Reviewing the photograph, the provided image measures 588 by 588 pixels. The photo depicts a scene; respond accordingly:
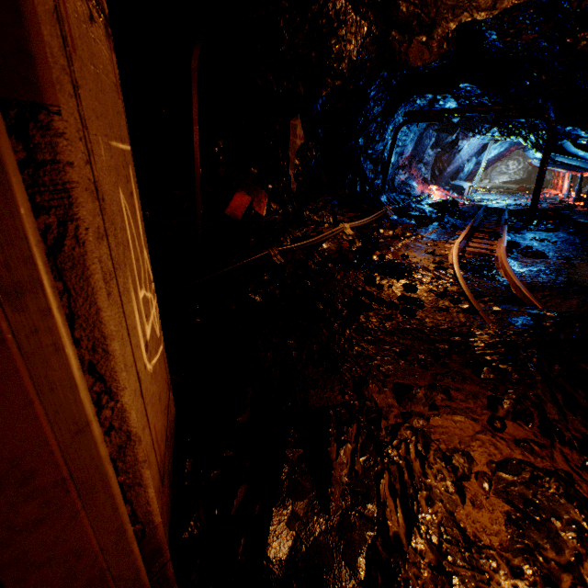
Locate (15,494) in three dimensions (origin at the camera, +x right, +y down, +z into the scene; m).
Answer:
(-0.62, 0.44, 0.65)

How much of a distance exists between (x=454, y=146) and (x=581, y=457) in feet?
66.9

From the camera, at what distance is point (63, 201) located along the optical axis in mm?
631

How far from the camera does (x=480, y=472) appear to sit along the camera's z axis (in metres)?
1.83

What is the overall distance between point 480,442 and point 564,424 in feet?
2.54

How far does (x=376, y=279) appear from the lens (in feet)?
15.1

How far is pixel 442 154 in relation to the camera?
742 inches

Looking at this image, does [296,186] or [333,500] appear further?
[296,186]

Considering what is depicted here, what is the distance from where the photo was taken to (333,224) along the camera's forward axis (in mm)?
7824

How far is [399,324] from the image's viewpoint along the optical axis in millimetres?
3436

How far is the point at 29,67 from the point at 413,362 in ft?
9.87

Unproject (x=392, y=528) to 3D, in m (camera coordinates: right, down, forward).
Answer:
(0.51, 1.21, 1.52)

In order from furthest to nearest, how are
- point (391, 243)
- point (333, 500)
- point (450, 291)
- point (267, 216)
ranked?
point (391, 243) > point (267, 216) > point (450, 291) > point (333, 500)

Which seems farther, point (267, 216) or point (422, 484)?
point (267, 216)

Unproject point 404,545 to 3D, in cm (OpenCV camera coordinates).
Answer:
(54, 124, 145)

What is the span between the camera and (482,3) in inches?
199

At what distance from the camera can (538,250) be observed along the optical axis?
256 inches

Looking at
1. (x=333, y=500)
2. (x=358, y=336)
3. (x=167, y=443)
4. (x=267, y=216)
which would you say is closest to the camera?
(x=333, y=500)

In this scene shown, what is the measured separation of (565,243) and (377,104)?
267 inches

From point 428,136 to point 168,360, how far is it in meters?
19.3

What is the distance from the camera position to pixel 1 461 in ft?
2.01

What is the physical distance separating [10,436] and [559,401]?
3.30 meters

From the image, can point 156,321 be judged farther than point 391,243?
No
